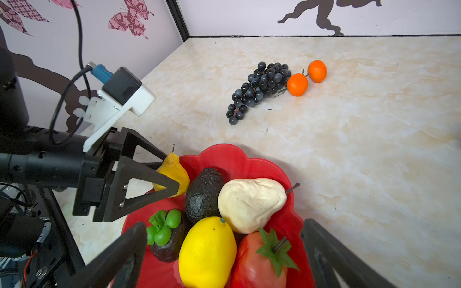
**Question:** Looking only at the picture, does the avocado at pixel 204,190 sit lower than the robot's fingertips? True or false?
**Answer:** False

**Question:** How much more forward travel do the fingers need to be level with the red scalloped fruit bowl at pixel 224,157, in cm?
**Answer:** 16.9

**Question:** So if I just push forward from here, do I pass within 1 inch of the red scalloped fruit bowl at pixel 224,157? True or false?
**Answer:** False

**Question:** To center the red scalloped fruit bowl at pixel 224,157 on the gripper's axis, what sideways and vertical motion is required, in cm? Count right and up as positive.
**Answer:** -0.2, -6.1

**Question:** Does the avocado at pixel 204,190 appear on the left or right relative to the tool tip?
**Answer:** left

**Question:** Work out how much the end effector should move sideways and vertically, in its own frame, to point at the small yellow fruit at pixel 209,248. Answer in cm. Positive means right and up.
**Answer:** -1.8, -8.7

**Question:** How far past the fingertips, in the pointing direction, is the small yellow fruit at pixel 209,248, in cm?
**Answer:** 4.2

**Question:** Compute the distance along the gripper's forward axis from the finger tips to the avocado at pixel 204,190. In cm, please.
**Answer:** 11.3

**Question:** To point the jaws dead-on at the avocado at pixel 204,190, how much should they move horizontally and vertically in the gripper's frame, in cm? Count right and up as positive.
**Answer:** -3.1, -7.7

